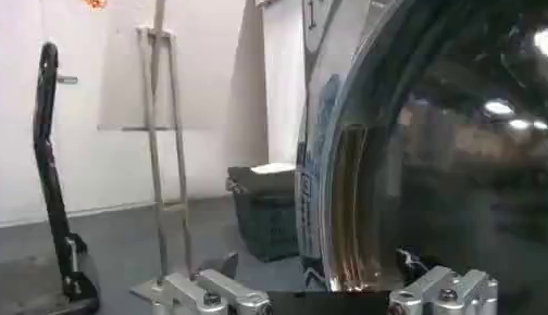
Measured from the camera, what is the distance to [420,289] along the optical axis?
5.31 inches

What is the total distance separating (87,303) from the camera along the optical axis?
0.90 meters

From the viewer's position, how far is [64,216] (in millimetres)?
904

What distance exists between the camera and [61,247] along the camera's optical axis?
89.8 centimetres

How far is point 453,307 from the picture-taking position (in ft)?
0.40

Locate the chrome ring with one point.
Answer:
(345,200)

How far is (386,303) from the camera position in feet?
0.45

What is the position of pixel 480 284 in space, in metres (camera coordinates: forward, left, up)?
(0.139, -0.085, -0.052)

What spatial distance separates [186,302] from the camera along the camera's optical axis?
0.459 feet

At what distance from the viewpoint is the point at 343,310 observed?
13.6cm
